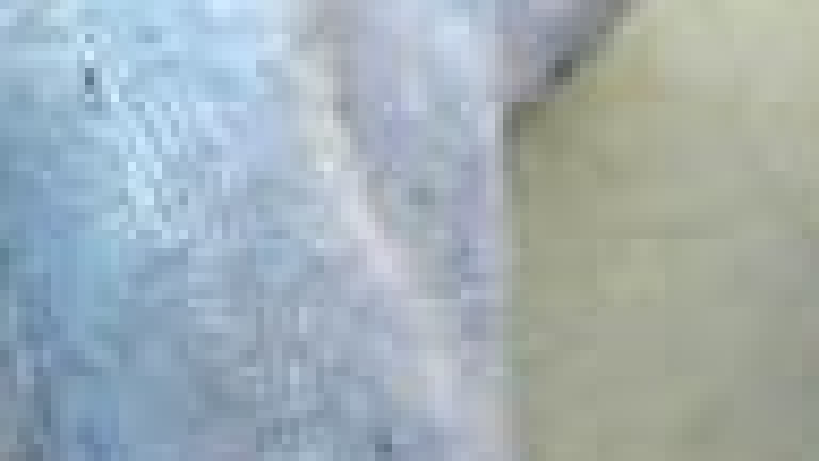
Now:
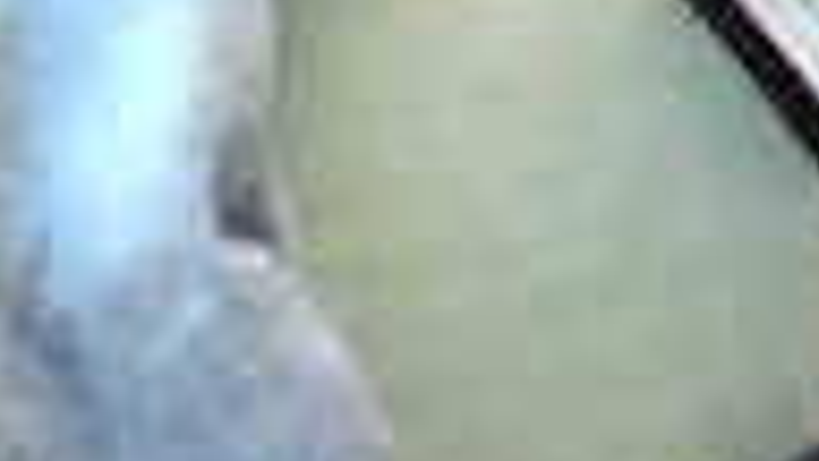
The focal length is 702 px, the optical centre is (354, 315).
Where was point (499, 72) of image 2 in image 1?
[730, 403]
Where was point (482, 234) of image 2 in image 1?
out of view
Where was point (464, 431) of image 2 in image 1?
out of view
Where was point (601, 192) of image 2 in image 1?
out of view
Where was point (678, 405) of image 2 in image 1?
out of view
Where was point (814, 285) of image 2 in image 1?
out of view
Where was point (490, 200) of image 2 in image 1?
out of view
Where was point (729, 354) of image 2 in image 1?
out of view
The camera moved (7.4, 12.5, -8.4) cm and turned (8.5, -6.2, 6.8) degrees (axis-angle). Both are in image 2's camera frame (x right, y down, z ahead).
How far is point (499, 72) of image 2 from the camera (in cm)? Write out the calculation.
Match in image 1: (730, 403)
Lens distortion: too large to triangulate
Depth by eye ≈ 24.4 cm
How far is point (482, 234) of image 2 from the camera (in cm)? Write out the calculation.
Match in image 1: out of view, so can't triangulate
Depth by eye ≈ 21.4 cm
